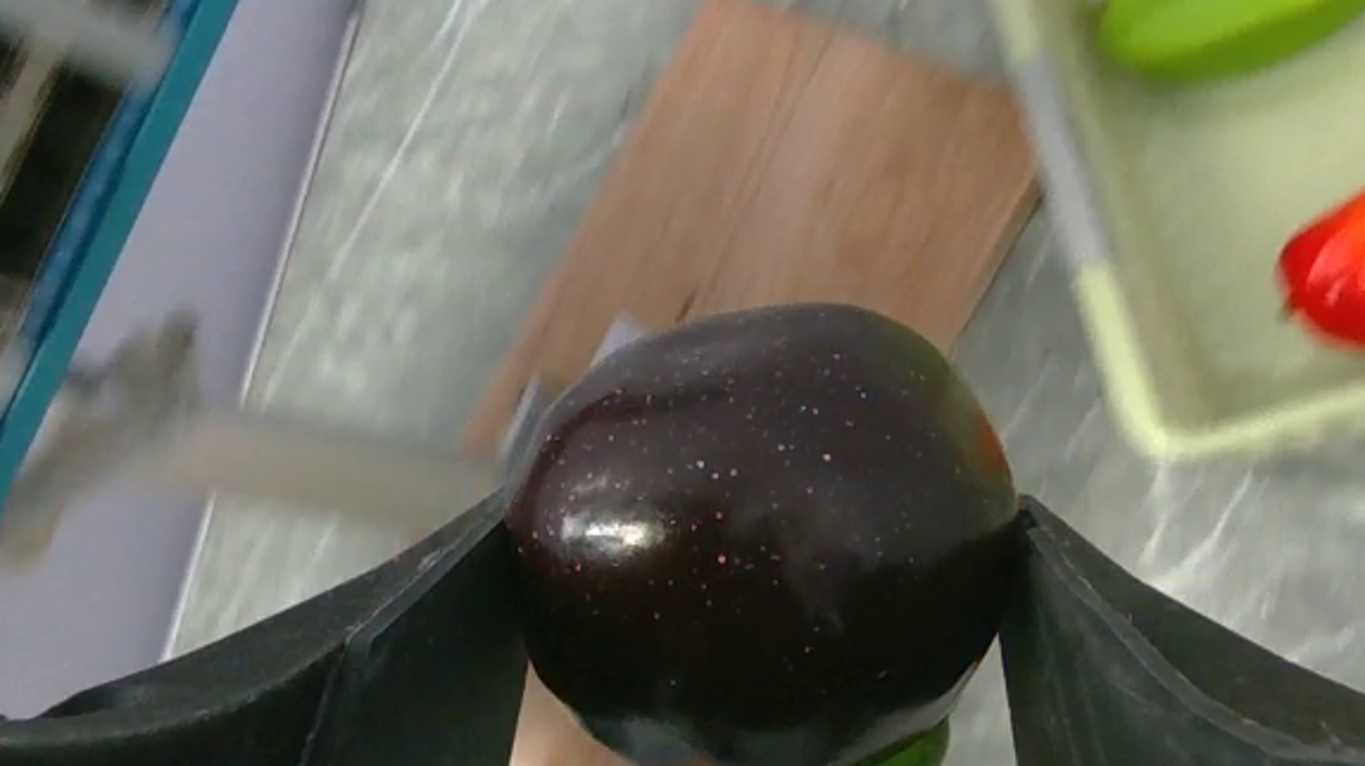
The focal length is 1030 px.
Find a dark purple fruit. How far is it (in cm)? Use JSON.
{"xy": [764, 529], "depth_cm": 10.8}
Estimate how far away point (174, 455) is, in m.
0.326
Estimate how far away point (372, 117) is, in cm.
68.9
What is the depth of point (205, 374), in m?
0.724
